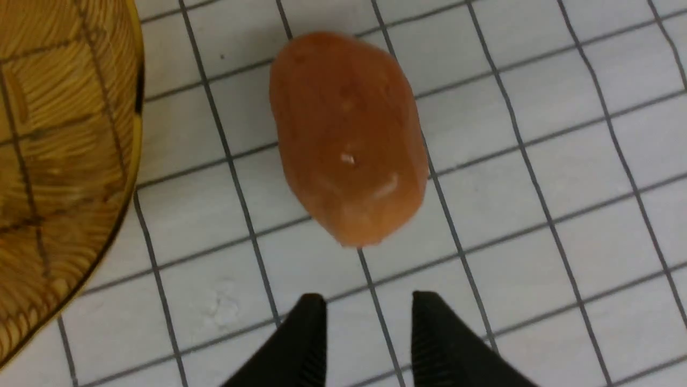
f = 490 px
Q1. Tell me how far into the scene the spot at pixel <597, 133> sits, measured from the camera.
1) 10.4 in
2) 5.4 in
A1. 1)

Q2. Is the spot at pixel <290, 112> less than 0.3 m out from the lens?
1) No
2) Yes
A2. 2)

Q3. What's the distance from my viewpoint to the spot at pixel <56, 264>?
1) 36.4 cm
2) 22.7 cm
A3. 2)

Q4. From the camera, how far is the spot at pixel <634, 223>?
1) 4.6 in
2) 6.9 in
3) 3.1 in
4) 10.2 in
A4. 4)

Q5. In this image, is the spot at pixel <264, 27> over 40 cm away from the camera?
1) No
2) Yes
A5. 1)

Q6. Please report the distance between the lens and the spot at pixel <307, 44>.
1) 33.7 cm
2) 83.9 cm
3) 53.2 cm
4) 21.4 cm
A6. 4)

